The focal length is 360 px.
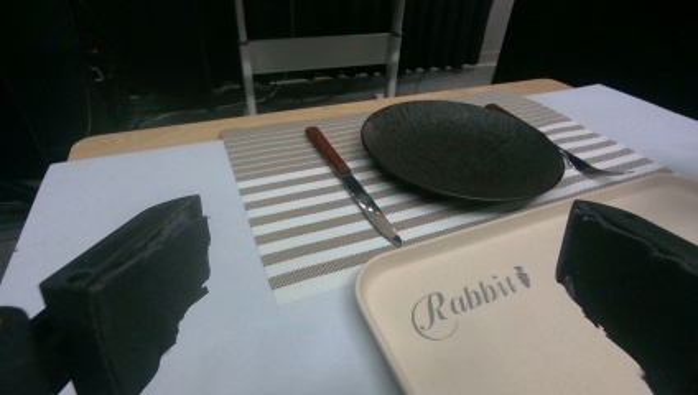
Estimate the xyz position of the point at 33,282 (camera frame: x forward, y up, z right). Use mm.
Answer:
(242, -57, -215)

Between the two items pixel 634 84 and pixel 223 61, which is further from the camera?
pixel 223 61

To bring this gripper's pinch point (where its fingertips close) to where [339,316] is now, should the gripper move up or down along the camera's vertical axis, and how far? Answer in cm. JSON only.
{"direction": "down", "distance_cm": 6.9}

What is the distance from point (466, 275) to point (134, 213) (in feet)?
0.90

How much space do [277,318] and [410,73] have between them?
251.4 cm

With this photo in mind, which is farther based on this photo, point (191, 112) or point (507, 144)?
point (191, 112)

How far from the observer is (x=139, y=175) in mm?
345

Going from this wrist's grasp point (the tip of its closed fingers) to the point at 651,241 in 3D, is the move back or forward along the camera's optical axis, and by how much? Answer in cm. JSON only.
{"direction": "back", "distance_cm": 4.9}

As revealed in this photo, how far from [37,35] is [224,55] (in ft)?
3.32

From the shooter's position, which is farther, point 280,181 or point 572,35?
point 572,35

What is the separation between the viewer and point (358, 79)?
2.33 m

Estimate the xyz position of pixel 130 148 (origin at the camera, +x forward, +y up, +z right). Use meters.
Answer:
(0.416, 0.058, -0.256)

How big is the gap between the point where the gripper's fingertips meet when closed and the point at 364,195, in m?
0.22

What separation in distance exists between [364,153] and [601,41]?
105.1 cm

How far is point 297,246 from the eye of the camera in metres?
0.28

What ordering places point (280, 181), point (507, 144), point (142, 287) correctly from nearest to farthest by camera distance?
point (142, 287), point (280, 181), point (507, 144)

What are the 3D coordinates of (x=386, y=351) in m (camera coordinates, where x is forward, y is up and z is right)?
(0.200, -0.086, 0.021)

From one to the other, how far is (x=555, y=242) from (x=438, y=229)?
0.311ft

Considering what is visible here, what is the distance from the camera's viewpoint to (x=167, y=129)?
1.513 feet

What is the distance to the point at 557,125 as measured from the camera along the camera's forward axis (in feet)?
1.56

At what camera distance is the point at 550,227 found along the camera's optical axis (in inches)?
12.00

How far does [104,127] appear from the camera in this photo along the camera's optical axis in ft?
4.27

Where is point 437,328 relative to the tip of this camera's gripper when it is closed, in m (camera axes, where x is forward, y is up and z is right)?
(0.110, -0.074, 0.045)

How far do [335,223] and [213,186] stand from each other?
12.5cm

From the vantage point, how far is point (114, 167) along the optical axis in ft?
1.16

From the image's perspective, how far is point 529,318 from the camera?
0.23 metres

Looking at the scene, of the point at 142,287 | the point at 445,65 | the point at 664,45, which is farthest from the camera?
the point at 445,65
